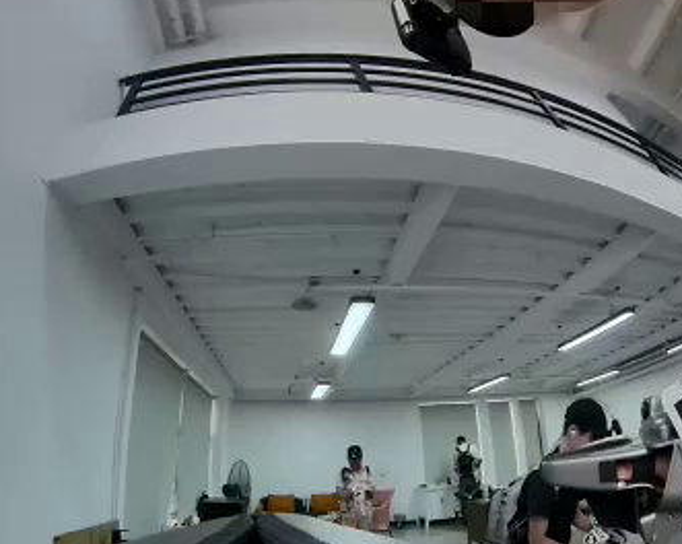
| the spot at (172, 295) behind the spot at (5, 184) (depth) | 1.7 m. |
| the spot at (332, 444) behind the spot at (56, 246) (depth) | 3.6 m. |
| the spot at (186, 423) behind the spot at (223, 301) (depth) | 0.6 m. |
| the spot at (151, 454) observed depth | 2.3 m. |
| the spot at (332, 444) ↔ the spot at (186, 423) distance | 2.6 m. |
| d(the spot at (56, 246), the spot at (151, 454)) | 2.3 m. |
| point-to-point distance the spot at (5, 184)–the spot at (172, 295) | 1.9 m. |
